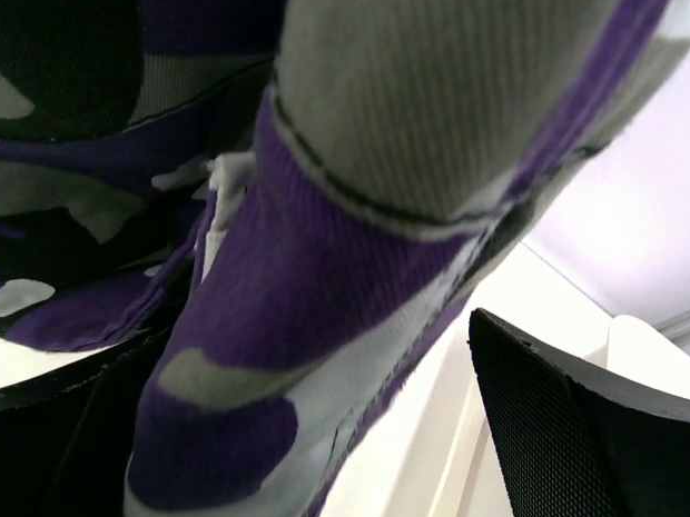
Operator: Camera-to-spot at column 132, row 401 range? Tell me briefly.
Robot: Around 9.8 centimetres.
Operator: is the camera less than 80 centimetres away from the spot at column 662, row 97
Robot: yes
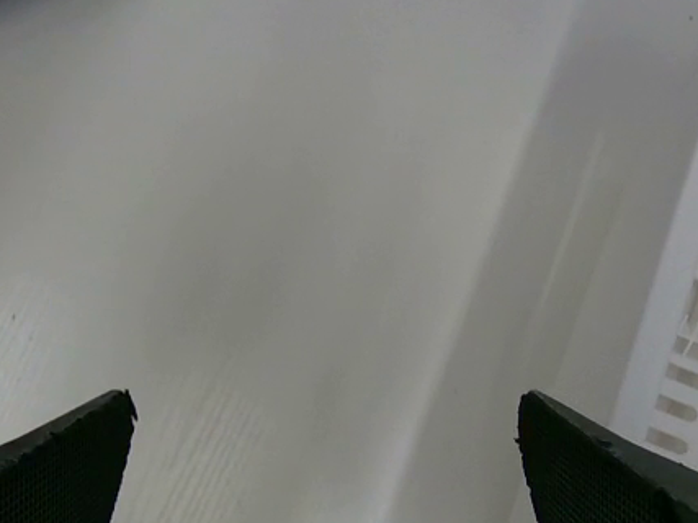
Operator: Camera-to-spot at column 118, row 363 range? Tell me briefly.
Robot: Around 35.8 centimetres.
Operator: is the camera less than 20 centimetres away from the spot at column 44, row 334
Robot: no
